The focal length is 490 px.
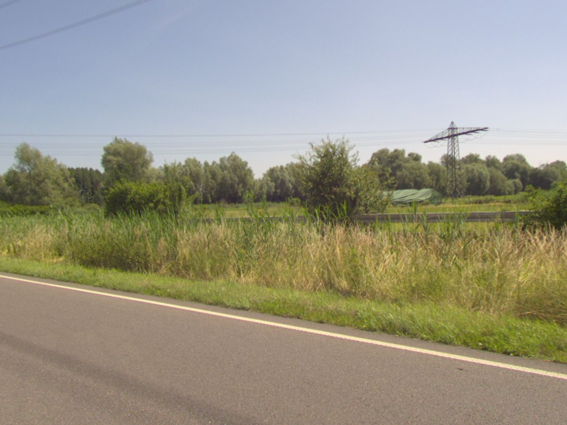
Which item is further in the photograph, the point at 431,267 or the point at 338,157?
the point at 338,157

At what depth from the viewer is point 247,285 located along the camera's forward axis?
9.47m

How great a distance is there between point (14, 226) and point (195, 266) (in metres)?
14.3

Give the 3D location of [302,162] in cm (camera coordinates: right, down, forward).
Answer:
(75, -193, 1958)

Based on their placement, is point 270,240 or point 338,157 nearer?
point 270,240

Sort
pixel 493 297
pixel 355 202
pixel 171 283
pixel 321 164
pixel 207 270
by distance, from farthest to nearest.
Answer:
pixel 321 164 > pixel 355 202 > pixel 207 270 > pixel 171 283 > pixel 493 297

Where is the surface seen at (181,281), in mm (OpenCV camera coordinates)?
(-2152, 1409, 10307)

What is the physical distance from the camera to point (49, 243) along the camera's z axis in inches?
685

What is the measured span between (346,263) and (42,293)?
6.04m

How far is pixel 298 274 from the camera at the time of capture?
9.67m

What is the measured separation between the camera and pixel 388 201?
734 inches

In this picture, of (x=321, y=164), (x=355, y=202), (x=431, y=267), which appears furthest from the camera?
(x=321, y=164)

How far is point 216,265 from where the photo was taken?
36.6 ft

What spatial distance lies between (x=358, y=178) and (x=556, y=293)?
11923 mm

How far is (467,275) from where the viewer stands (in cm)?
842

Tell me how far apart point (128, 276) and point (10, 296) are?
252cm

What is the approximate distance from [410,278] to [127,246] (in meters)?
8.01

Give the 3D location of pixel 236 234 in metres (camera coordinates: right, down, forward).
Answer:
(-1.17, 0.55, 12.38)

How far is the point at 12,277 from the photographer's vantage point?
12.7 m

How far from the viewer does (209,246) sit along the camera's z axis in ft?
38.4

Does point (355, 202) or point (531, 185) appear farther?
point (355, 202)

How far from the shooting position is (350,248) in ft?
30.7

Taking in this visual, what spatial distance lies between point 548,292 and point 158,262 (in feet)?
28.8
